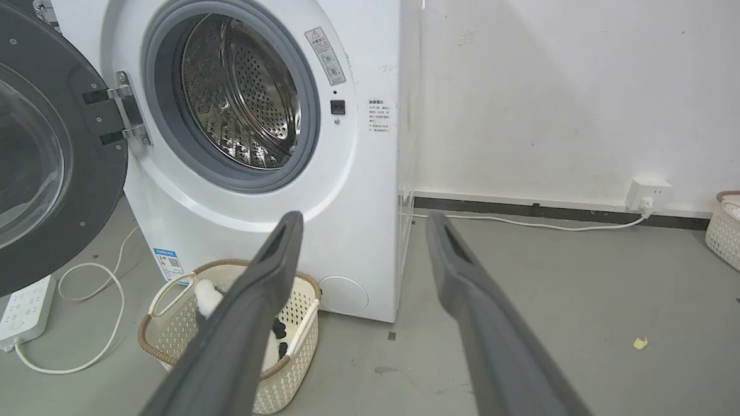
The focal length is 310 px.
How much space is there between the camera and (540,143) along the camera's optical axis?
917 mm

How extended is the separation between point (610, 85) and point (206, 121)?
101.6cm

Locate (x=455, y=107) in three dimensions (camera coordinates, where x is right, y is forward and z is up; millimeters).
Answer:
(251, 916, 297)

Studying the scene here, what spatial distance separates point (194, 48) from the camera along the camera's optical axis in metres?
0.588

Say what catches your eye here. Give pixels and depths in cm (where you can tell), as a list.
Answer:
- cream basket (307, 313)
- power strip (24, 309): 70.5 cm
- white washing machine (370, 168): 48.6 cm

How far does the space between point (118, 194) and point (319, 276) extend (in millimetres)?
419

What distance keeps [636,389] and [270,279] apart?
767 millimetres

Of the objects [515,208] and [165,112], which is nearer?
[165,112]

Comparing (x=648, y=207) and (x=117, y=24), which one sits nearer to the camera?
(x=117, y=24)

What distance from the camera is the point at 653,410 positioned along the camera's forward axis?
52.6 cm

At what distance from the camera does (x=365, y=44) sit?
399 mm

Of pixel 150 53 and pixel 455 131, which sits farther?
pixel 455 131

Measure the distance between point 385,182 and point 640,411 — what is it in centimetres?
59.2

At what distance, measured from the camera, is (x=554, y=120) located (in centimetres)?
88.1

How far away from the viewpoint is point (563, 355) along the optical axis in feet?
2.044

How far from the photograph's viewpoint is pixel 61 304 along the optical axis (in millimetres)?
759

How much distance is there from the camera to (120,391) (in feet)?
1.840

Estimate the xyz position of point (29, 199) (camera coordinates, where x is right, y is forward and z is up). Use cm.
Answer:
(-53.0, 43.4, 1.3)
